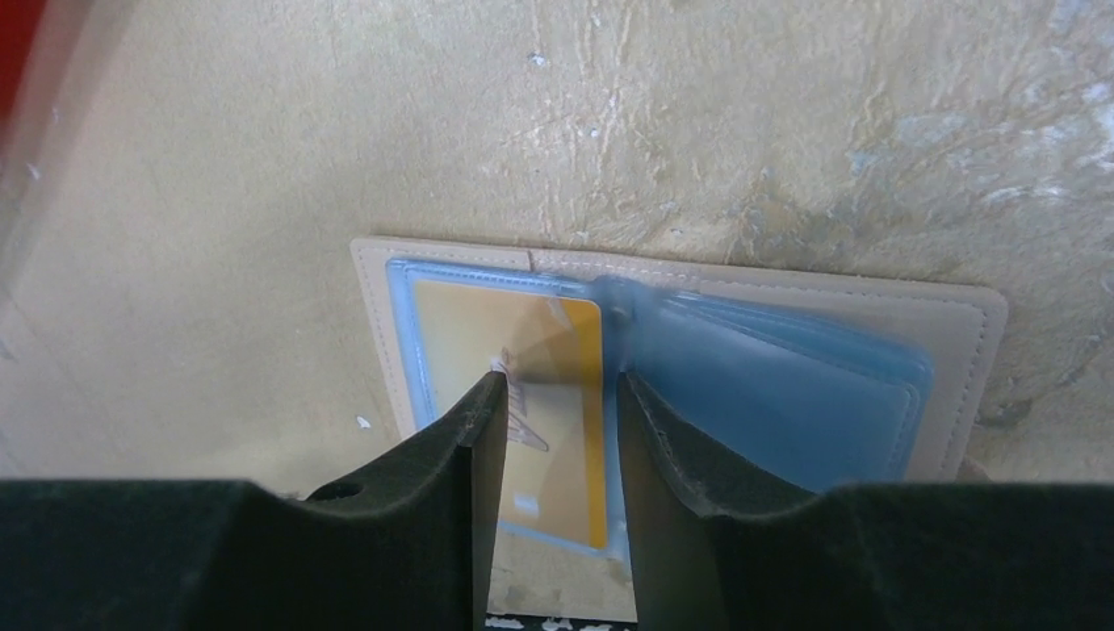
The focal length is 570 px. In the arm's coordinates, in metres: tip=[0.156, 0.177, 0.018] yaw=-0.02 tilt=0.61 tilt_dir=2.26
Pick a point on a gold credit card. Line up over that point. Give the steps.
Gold credit card: pixel (532, 349)
Where the gripper would land: (573, 369)
Offset right in the picture ≈ -0.013 m
Offset up in the picture ≈ 0.004 m
Picture right, in the arm's axes = (cos(yaw), sin(yaw)) = (cos(-0.02), sin(-0.02)) = (1.000, -0.020)
Picture up, in the arm's axes = (-sin(yaw), cos(yaw)) = (0.020, 1.000)
Move = offset right * picture right + offset up * picture up = -0.013 * (1.000, -0.020) + 0.004 * (0.020, 1.000) = (-0.013, 0.004) m
Target = tip + move = (0.156, 0.177) + (-0.013, 0.004) = (0.143, 0.181) m
Distance to move = sqrt((-0.013)^2 + 0.004^2) = 0.014 m
Lined up to begin with (within 0.02 m)? 0.014 < 0.02, so yes
